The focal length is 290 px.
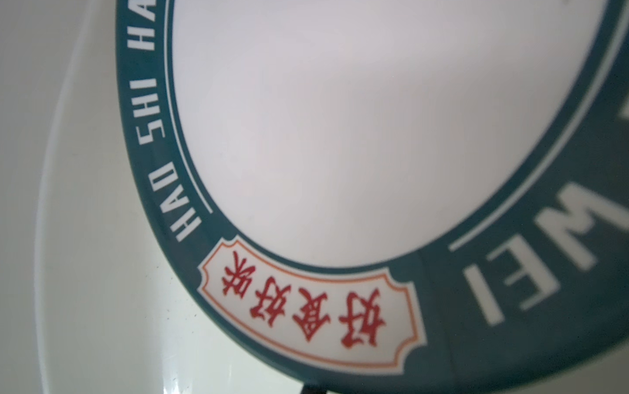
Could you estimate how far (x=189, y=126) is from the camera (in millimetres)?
120

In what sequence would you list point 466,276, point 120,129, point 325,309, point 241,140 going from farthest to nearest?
point 120,129 → point 241,140 → point 325,309 → point 466,276

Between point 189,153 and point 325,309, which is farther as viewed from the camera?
point 189,153

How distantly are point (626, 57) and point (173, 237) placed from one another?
0.421 ft

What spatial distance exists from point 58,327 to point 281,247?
11.5 cm

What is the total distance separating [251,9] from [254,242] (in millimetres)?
71

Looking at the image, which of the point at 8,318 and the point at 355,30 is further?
the point at 8,318

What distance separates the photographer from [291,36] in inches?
3.49

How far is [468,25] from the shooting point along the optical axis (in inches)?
2.36

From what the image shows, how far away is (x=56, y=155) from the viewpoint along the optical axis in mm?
132

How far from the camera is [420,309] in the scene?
0.06m

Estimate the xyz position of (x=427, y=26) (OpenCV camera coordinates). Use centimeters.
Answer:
(2.6, -3.6, 6.5)

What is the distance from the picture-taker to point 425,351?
0.197 feet

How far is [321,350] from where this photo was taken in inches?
2.94

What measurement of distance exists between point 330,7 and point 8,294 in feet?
0.51

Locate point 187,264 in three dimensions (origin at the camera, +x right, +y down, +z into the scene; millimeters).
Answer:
(-45, 23, 108)

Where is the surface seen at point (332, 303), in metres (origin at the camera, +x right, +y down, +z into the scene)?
(0.005, 0.027, 0.078)

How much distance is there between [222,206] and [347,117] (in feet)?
0.19

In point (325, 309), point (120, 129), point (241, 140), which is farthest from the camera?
point (120, 129)

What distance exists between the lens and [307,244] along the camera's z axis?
8.8 centimetres

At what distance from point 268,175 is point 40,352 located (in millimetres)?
125

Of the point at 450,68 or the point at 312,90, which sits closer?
the point at 450,68

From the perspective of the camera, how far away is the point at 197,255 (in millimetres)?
108
